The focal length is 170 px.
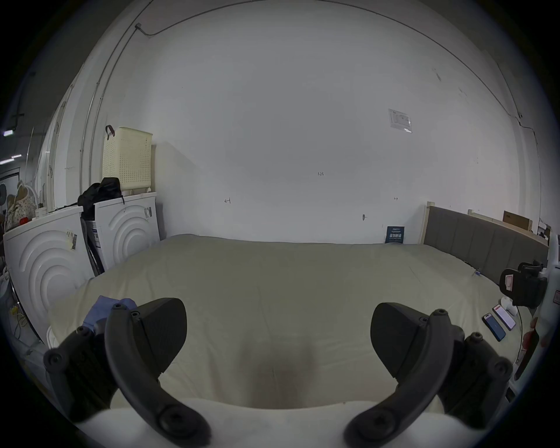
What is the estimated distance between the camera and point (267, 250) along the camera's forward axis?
94.0cm

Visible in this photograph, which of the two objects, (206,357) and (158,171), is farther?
(158,171)

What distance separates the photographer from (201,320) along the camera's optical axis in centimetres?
38.1

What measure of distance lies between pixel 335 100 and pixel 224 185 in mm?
1000

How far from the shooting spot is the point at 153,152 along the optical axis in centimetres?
106.9

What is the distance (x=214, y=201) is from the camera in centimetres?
113.5

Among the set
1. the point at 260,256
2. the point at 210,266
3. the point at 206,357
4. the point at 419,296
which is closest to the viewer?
the point at 206,357

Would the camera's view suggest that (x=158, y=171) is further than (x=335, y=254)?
Yes

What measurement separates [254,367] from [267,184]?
1002mm

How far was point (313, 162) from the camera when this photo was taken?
1.033 metres

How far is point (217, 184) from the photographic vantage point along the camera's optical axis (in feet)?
3.626

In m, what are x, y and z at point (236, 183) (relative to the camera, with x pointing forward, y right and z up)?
(1.095, -0.305, 0.288)

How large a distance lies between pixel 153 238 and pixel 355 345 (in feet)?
4.528

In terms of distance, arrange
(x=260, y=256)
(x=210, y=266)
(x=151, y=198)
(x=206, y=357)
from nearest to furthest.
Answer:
(x=206, y=357) < (x=210, y=266) < (x=260, y=256) < (x=151, y=198)

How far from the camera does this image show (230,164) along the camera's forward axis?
3.500 feet

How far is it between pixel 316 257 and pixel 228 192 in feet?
2.409

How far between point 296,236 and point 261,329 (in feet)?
2.654

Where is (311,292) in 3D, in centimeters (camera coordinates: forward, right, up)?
(55.1, 11.0, -24.1)

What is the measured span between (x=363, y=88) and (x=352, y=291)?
136.5cm

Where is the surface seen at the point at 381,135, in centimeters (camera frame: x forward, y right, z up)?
(95.1, 73.6, 65.0)

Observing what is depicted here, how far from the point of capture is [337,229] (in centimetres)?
112.2

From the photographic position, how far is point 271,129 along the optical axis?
3.262 ft

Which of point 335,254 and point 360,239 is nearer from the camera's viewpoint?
point 335,254
